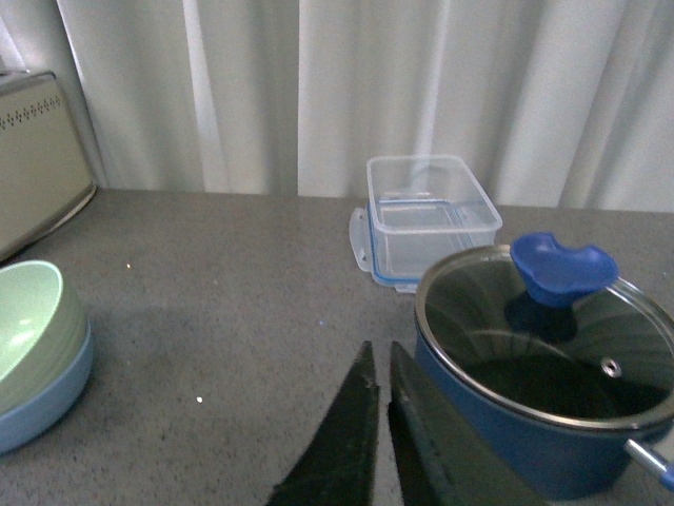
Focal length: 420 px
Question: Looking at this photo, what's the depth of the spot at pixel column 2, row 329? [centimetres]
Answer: Roughly 32.2 centimetres from the viewpoint.

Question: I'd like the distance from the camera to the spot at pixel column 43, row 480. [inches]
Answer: Looks like 10.4 inches.

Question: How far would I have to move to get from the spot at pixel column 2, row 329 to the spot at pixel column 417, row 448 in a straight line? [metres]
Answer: Around 0.371 metres.

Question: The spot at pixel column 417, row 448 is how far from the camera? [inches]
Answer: 2.8 inches.

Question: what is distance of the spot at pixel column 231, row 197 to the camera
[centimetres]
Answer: The depth is 62.4 centimetres.

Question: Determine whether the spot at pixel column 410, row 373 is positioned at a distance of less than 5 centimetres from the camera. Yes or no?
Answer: no

